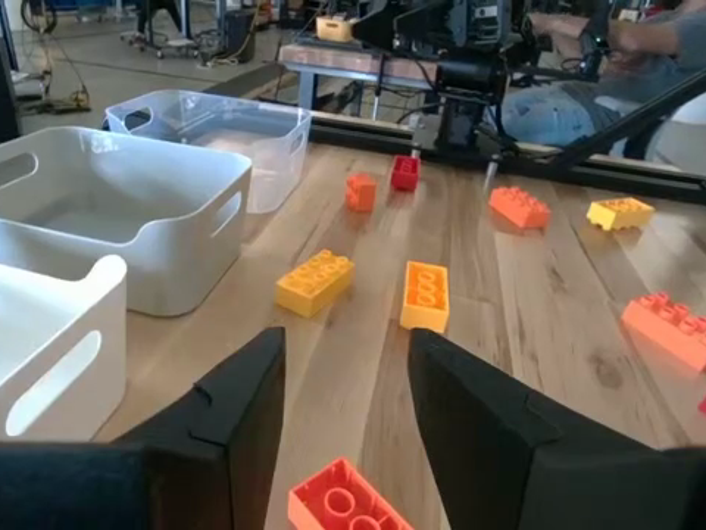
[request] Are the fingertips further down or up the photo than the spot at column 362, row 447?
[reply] Up
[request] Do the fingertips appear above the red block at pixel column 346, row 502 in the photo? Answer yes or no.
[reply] Yes
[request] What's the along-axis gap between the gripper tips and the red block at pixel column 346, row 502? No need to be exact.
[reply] Approximately 0.06m
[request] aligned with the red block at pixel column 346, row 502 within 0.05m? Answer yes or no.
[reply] No
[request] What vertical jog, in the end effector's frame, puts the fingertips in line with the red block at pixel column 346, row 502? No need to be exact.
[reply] Down: 0.11m
